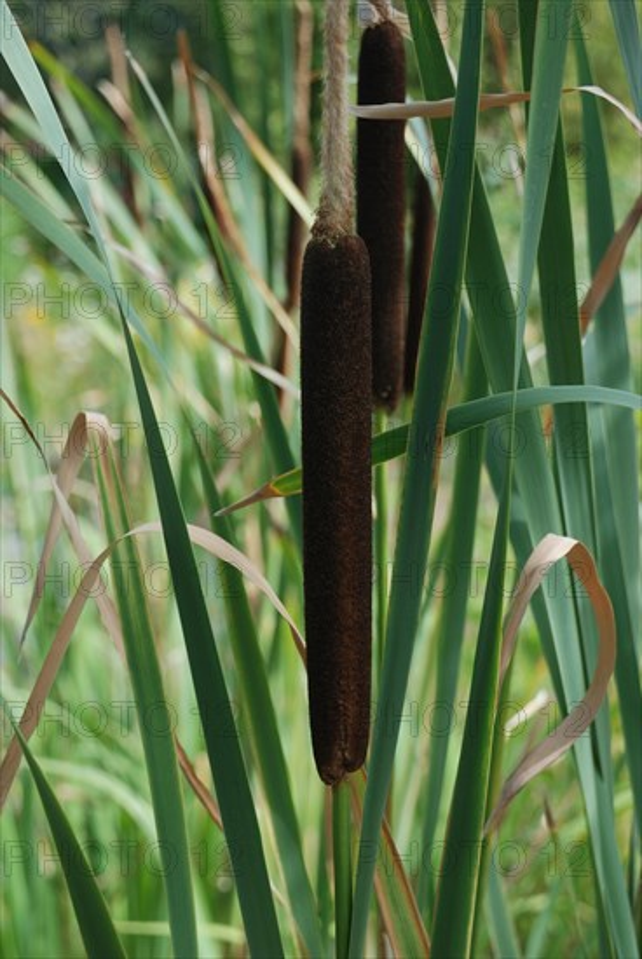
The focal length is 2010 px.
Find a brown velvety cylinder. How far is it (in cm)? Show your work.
Position in the image: (337, 497)
Opposite edges: (337, 241), (337, 780)
Span in the image = 780 - 241 = 539 px
Physical span: about 18.0 cm
Depth = focal length * physical span / span in the image = 2010 * 18.0 / 539 = 67.1 cm
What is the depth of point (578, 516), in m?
0.769
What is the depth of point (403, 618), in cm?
67.9
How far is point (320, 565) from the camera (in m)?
0.678
